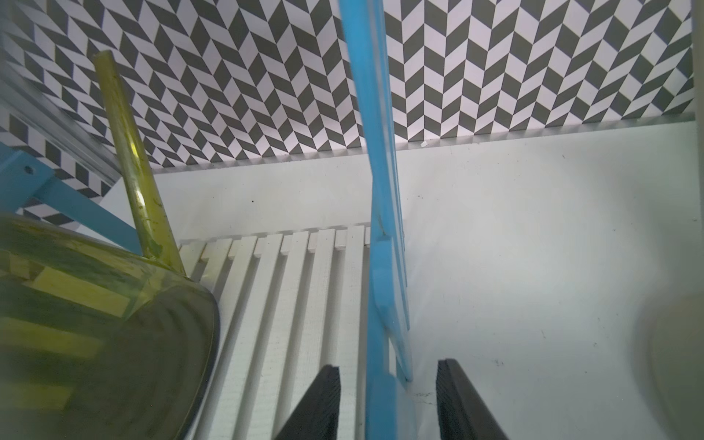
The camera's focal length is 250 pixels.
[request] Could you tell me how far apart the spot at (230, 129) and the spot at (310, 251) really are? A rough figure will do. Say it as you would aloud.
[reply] Twenty-three centimetres.
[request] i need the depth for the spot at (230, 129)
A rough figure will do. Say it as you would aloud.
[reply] Thirty-seven centimetres.
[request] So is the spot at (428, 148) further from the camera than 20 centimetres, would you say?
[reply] Yes.
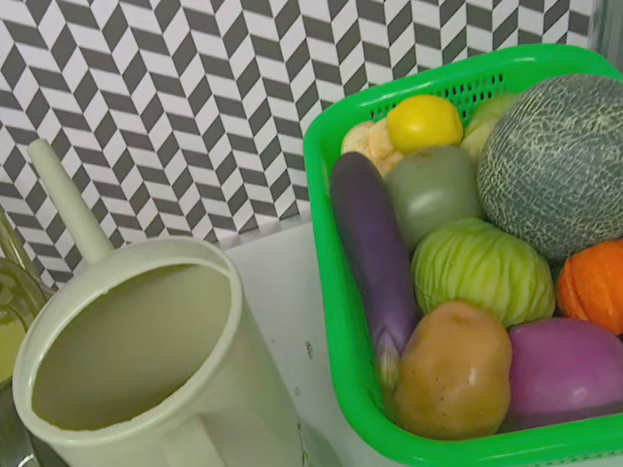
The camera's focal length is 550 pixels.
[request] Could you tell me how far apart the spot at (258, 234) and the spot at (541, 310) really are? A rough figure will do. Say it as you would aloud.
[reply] Thirty-one centimetres.
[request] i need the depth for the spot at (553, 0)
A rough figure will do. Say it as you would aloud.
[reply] Fifty-five centimetres.
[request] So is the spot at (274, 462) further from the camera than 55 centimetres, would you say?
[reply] No.
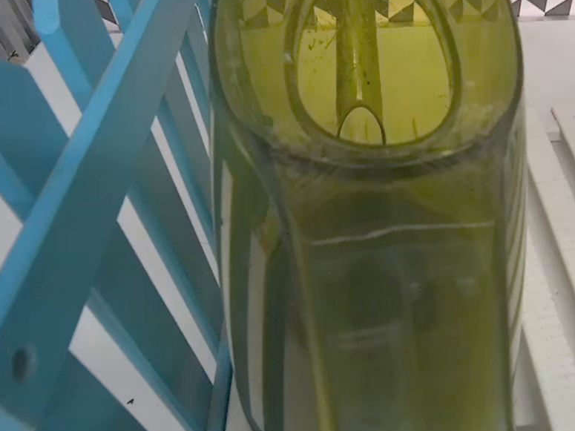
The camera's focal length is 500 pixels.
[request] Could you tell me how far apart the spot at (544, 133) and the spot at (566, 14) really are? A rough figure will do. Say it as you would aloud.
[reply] Eighteen centimetres.
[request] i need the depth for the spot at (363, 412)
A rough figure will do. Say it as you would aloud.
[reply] Seven centimetres.
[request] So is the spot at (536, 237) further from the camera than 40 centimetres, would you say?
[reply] No.
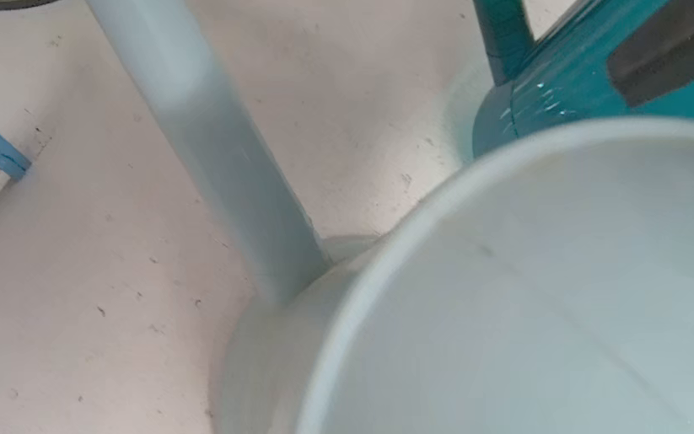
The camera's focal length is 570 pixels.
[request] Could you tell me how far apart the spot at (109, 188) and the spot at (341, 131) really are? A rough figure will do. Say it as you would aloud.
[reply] Twelve centimetres.
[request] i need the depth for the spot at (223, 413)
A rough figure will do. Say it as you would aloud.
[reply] Twenty-seven centimetres.
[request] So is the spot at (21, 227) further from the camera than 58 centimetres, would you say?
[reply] No.
